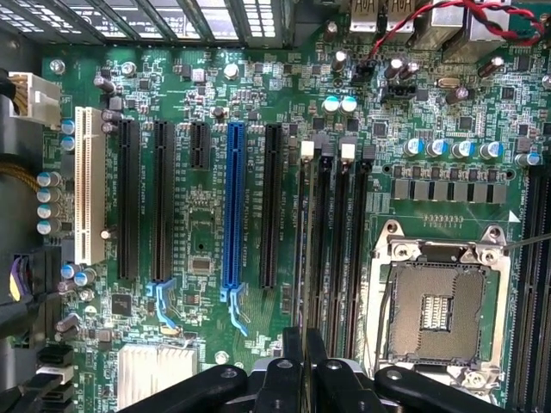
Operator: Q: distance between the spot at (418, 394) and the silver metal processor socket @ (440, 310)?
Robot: distance from the spot at (418, 394) to the silver metal processor socket @ (440, 310) is roughly 12.2 centimeters
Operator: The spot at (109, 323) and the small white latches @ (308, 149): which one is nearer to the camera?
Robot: The spot at (109, 323) and the small white latches @ (308, 149) differ in depth, and the closer of them is the small white latches @ (308, 149).
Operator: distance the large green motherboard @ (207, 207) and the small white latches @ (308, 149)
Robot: Measured in 3D, the distance from the large green motherboard @ (207, 207) to the small white latches @ (308, 149) is 6.7 centimeters.
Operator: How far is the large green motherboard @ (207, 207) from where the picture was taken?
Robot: Looking through the camera, the large green motherboard @ (207, 207) is about 19.6 centimeters away.
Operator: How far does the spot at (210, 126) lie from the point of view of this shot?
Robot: Looking through the camera, the spot at (210, 126) is about 19.2 centimeters away.
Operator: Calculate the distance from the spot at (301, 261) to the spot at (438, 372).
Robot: The Euclidean distance from the spot at (301, 261) to the spot at (438, 372) measures 10.1 centimeters.
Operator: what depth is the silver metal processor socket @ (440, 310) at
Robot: The silver metal processor socket @ (440, 310) is at a depth of 19.1 centimeters.
